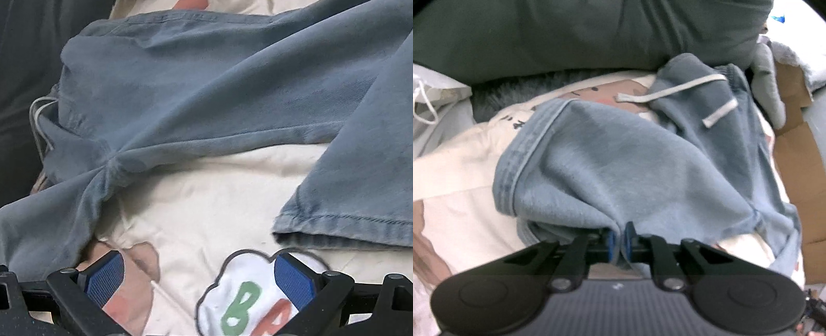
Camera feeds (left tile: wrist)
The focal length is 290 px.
Need depth of the cream bed seen at (x=208, y=204) from the camera.
Answer:
The z-distance from the camera to the cream bed seen at (x=208, y=204) is 0.289 meters.
I'd like the distance from the camera to the point at (x=379, y=128).
Answer:
As far as I can tell, the point at (x=379, y=128) is 0.201 meters from the camera.
Estimate depth: the point at (x=170, y=189).
Answer:
The depth of the point at (x=170, y=189) is 0.328 meters.
Under 0.1 meters from the camera, the point at (x=284, y=23)?
Answer:
Nope
Depth check: is the point at (x=183, y=14) in front of the point at (x=152, y=207) from the camera's point of view?
Answer:
Nope
How far is the point at (x=19, y=216) from me, looking through this camera?
Answer:
The scene depth at the point at (x=19, y=216) is 0.368 meters.
The point at (x=133, y=63) closer than 0.3 meters to the lens?
Answer:
Nope
Estimate how far the point at (x=170, y=189) lies from the point at (x=133, y=63) in the physical scene.
Answer:
The distance separating the point at (x=133, y=63) and the point at (x=170, y=189) is roughly 0.212 meters.
